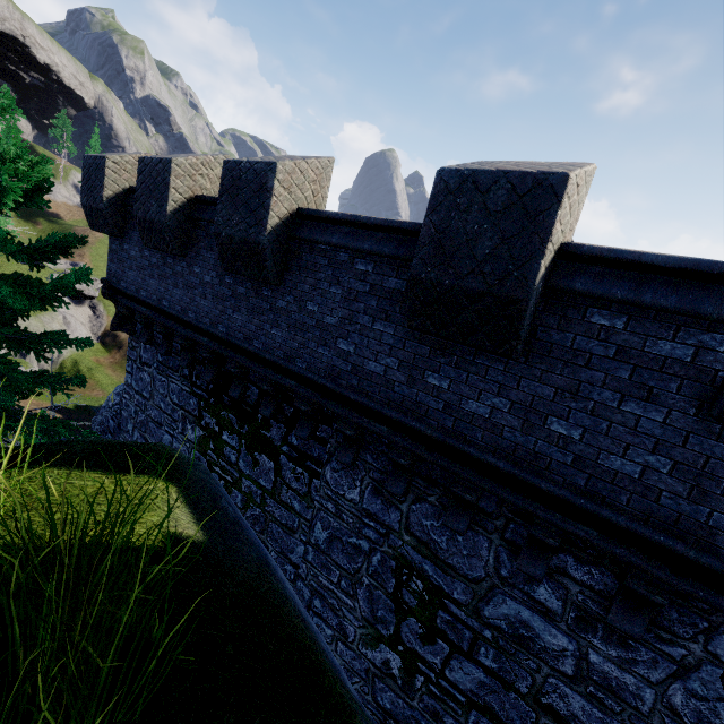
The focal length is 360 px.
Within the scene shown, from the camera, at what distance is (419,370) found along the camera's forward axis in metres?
4.80

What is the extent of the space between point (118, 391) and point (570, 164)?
13571 mm

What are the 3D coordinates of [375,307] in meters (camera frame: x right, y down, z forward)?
(0.18, -0.78, 5.13)

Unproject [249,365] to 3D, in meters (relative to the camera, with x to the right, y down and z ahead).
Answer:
(-2.13, 0.08, 6.86)

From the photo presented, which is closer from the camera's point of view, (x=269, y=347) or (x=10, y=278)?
(x=269, y=347)

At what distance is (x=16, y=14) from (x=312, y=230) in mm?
92946

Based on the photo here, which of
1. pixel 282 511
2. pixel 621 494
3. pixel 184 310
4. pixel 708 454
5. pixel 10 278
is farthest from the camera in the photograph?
pixel 10 278

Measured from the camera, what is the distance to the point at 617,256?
3.54 meters

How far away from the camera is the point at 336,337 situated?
5555 millimetres

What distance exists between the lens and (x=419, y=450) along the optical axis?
495 centimetres

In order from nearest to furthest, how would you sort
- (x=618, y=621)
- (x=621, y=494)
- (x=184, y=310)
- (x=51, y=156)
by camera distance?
(x=621, y=494) < (x=618, y=621) < (x=184, y=310) < (x=51, y=156)

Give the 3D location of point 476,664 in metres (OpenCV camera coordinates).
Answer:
(1.62, 4.27, 5.11)

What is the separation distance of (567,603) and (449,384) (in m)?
3.01

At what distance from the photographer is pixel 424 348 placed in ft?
15.5

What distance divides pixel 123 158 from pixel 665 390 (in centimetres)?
1142

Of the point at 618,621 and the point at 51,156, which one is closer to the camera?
the point at 618,621

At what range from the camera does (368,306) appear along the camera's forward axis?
5191mm

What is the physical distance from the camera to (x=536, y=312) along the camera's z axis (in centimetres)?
396

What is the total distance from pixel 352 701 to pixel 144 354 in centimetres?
1011

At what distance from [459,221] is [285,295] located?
3275 millimetres

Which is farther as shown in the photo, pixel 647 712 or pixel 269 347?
pixel 269 347

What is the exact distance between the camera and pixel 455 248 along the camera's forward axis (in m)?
3.90

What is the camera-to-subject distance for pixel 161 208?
720cm
